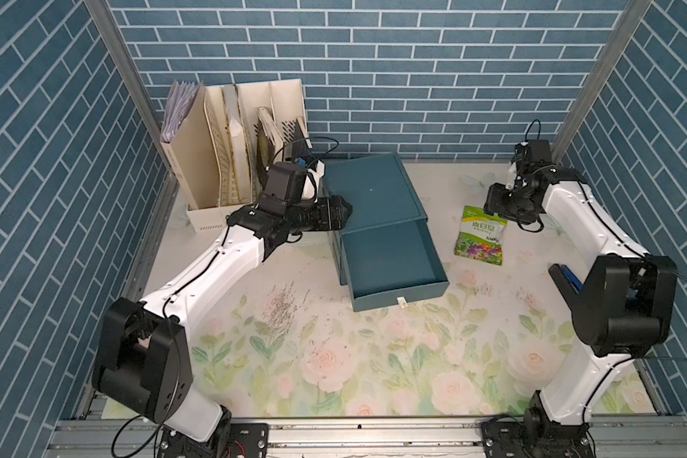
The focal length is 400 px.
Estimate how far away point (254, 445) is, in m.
0.75
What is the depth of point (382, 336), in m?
0.89
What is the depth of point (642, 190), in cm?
89.7
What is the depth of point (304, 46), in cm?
98.4
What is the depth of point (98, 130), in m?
0.91
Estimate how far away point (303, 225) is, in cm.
72.1
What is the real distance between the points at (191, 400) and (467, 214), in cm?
81.6
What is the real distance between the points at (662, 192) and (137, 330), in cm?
100.1
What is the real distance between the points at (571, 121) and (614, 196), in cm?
26.3
